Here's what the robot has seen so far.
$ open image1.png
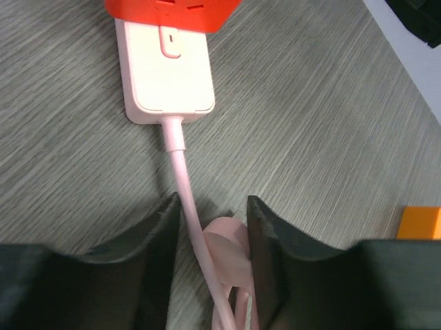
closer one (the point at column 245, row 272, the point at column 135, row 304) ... the point at column 135, row 304
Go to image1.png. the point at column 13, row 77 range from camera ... 12.6 cm
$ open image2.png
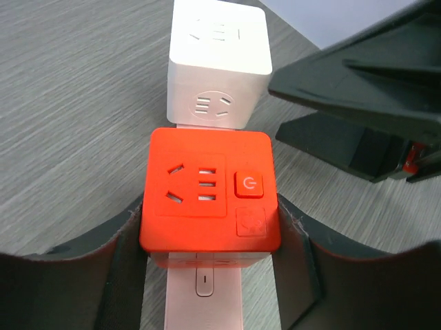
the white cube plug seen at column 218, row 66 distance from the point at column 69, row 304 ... 12.8 cm
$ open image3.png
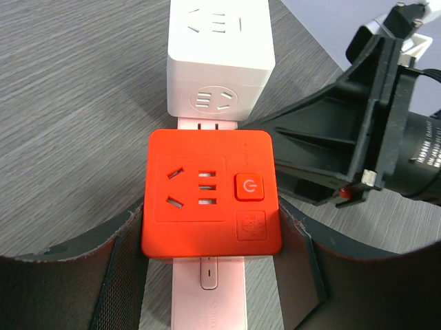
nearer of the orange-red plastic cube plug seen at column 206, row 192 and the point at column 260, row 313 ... the orange-red plastic cube plug seen at column 206, row 192
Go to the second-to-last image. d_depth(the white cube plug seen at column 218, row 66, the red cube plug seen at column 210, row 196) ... 3.2 cm
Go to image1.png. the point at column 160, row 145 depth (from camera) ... 15.6 cm
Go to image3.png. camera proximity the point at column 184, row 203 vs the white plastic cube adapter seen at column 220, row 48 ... the point at column 184, row 203
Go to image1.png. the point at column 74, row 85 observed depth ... 13.8 cm
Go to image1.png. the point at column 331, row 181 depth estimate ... 22.3 cm
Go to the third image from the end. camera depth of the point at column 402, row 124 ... 29.0 cm
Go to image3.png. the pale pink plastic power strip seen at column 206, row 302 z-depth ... 15.7 cm
